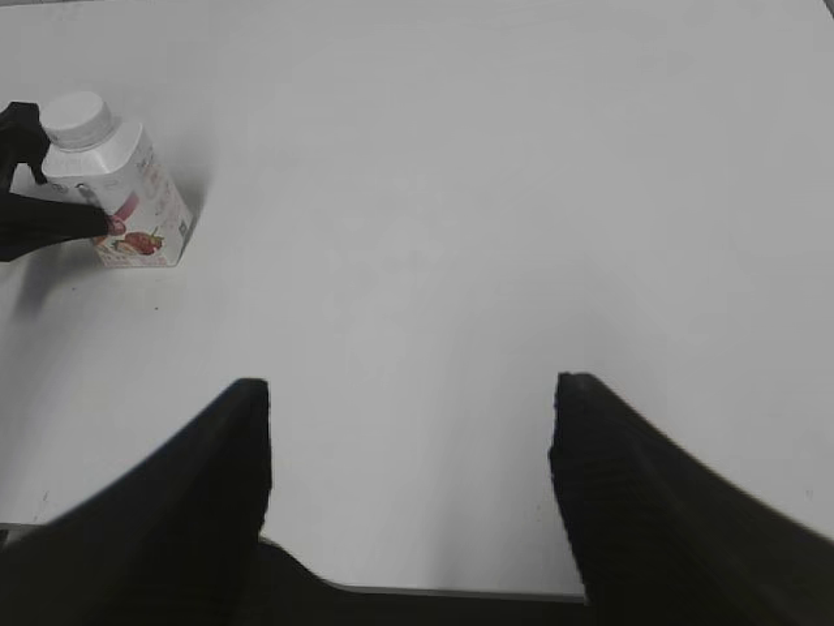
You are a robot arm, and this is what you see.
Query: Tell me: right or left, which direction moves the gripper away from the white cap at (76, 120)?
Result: right
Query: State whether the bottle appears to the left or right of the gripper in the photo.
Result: left
